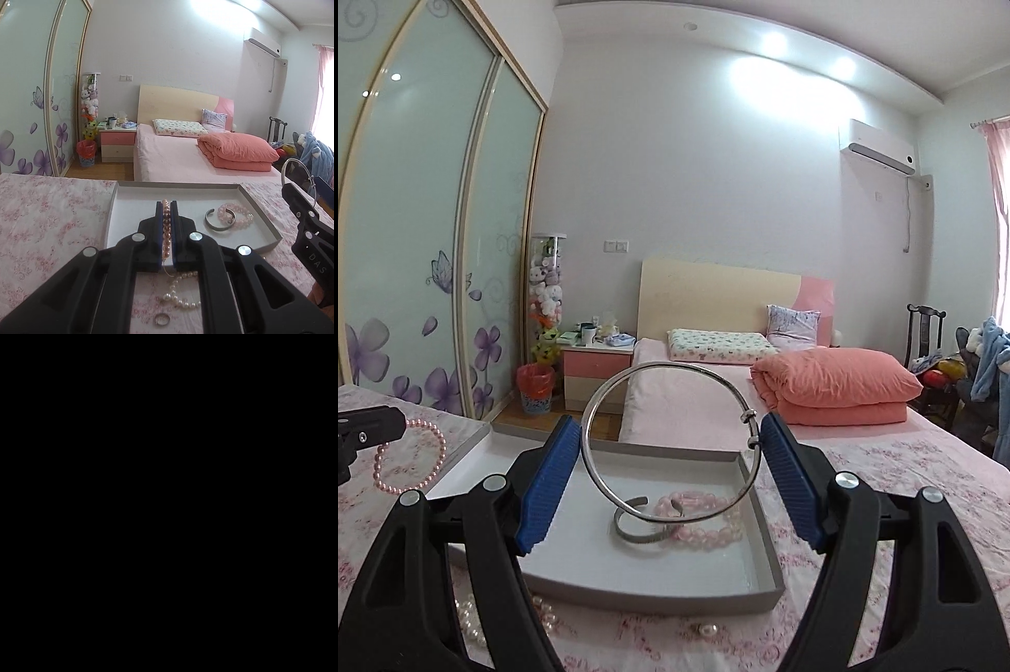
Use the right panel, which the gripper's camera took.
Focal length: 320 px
- Which is at a greater distance from the camera, pixel (625, 136) or pixel (500, 162)?
- Pixel (625, 136).
- Find the real distance, not the image one, between pixel (541, 377) and pixel (500, 162). Report lengths in metres.
- Roughly 1.37 m.
- So how far away from us is pixel (723, 159) in this picture, in metres?
- Roughly 2.10 m.
- Pixel (553, 390) or pixel (777, 421): which one is nearer the camera?
- Pixel (777, 421).
- Estimate the distance between the camera and pixel (851, 210). Report lengths in metres.
- Roughly 2.22 m.
- Pixel (541, 377) — depth, in metres?
- Roughly 1.86 m.
- For the log: distance between pixel (723, 159) and pixel (553, 390), in metres?
- Roughly 2.07 m.
